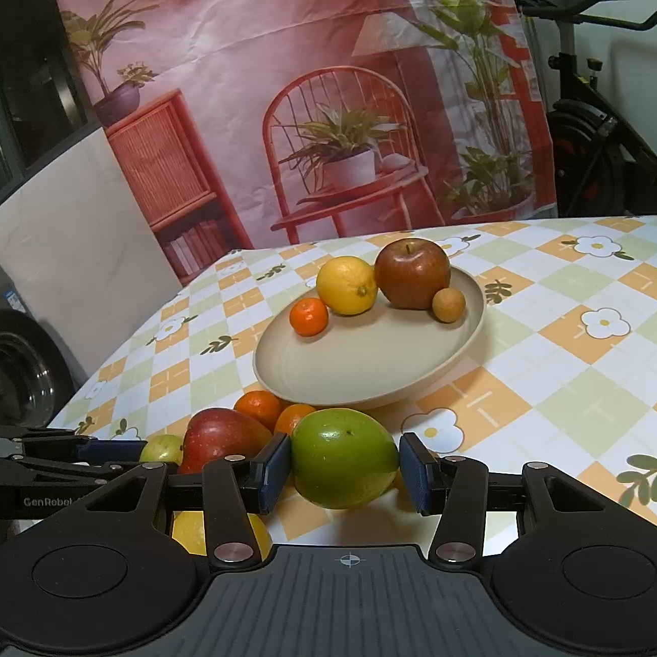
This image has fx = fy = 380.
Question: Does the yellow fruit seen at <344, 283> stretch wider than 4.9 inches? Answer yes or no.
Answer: No.

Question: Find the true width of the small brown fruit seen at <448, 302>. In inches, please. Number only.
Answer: 1.0

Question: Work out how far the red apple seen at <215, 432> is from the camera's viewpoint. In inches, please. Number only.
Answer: 7.7

